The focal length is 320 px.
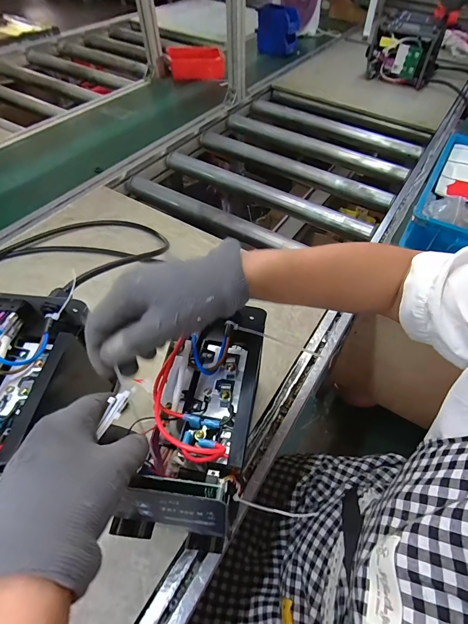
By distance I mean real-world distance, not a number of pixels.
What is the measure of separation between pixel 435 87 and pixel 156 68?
3.524 feet

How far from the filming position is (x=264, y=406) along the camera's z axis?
459mm

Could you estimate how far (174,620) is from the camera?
1.077ft

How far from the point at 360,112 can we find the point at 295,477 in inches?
45.60

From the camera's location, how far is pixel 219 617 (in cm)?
47.6

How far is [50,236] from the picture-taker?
666mm

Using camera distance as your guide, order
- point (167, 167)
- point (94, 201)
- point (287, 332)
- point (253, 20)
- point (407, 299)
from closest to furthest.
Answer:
point (407, 299), point (287, 332), point (94, 201), point (167, 167), point (253, 20)

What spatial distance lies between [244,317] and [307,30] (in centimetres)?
180.5

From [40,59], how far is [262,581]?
1.85m

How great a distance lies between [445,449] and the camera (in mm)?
278

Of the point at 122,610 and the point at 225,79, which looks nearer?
the point at 122,610

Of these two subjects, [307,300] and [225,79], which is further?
[225,79]

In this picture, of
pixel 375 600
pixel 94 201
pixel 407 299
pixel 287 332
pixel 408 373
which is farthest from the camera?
pixel 408 373

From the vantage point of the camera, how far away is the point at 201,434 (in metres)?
0.29

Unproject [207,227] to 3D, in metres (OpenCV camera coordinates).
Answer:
(-0.060, -0.200, 0.769)

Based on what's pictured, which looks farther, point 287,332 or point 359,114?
point 359,114

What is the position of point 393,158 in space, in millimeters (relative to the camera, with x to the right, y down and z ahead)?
(518, -495, 1012)

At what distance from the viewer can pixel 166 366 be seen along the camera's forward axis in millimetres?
327

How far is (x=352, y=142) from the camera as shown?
1.04 meters

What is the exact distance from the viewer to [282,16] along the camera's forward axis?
124.6cm

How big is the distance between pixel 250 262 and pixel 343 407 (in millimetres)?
1061

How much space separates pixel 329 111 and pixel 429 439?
48.66 inches

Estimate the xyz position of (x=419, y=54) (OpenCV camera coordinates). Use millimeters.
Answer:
(674, -926, 1131)
